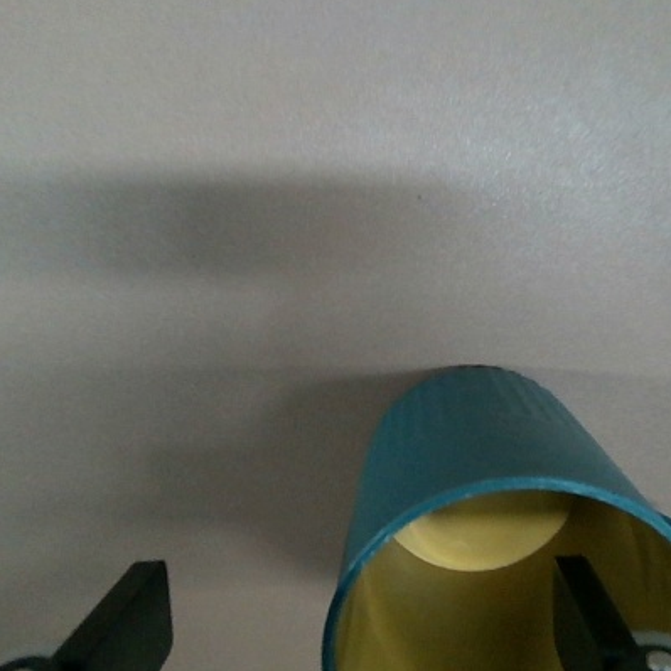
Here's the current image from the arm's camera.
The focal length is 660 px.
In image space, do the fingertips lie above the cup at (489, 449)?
no
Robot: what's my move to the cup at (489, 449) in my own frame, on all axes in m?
0.029 m to the right, 0.035 m up, 0.016 m back
